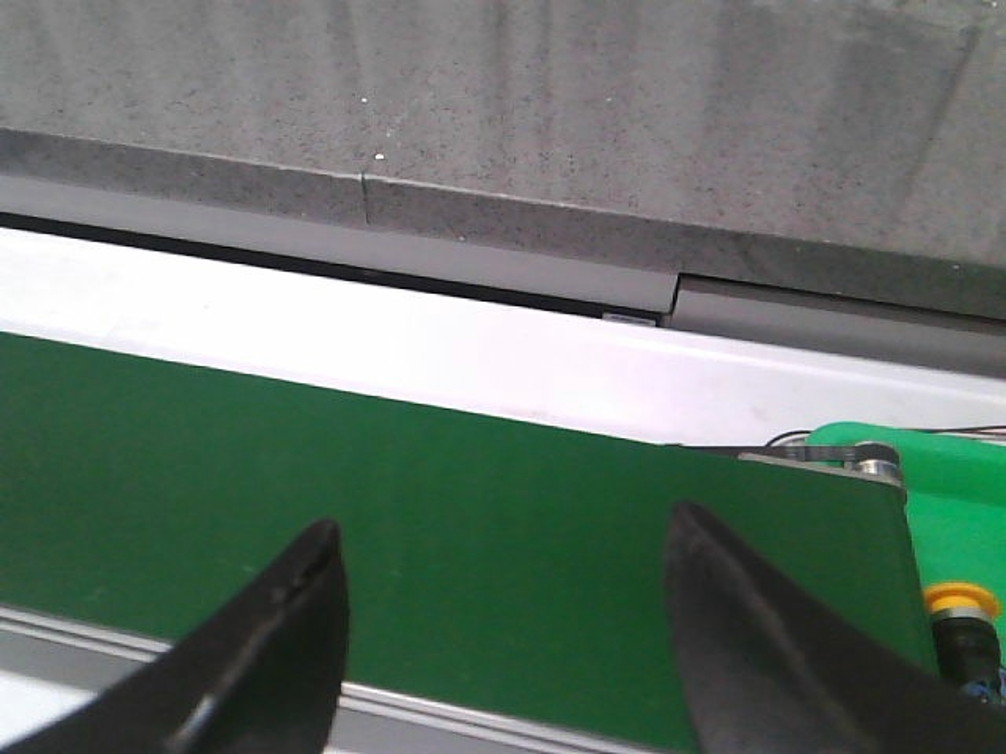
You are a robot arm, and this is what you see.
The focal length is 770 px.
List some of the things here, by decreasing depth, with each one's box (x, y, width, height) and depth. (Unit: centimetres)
- orange plastic ring: [923, 581, 80, 38], 37.5 cm
- dark green board: [0, 335, 934, 414], 33.7 cm

